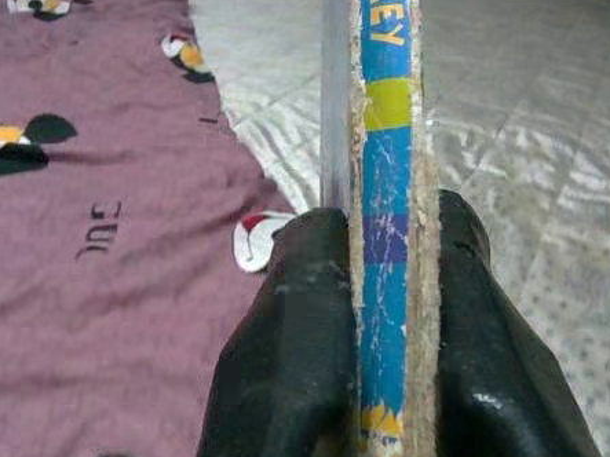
**Question:** Which is farther away in this picture, the point at (587,248) or the point at (69,439)? Answer in a sentence.
**Answer:** The point at (587,248) is farther.

**Question:** So which is further, the point at (109,18) or the point at (514,181)? Answer in a sentence.
**Answer:** I'd go with the point at (109,18).

**Question:** Compare the depth of the point at (594,332) and the point at (291,141); which is closer to the camera? Tell me briefly.
**Answer:** The point at (594,332).

**Question:** How far is the point at (91,35) from me, looking through this camera (cm)? Tell me briefly.
**Answer:** Roughly 80.6 centimeters.

**Question:** Between the point at (109,18) and the point at (587,248), what's the distance (cm)? Tell me briefly.
**Answer:** About 76.7 centimeters.

